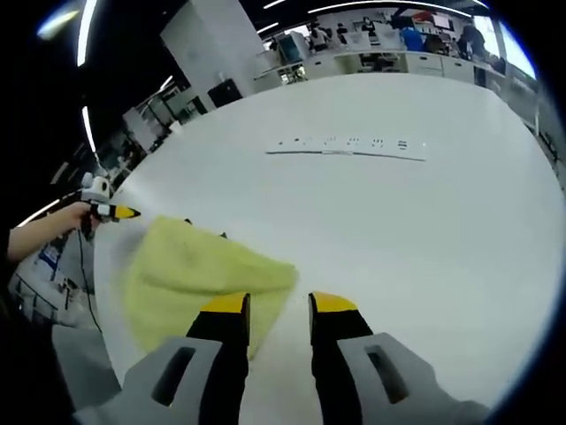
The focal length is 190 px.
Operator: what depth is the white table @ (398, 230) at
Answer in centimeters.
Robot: 16.4 cm.
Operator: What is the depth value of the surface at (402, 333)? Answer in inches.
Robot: 4.1 in.
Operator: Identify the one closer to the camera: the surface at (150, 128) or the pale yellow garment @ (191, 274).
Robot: The pale yellow garment @ (191, 274).
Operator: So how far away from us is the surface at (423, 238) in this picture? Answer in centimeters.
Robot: 14.5 cm.
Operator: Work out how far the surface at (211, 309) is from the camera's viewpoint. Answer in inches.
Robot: 3.4 in.
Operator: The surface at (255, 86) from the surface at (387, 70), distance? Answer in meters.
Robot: 2.860 m.
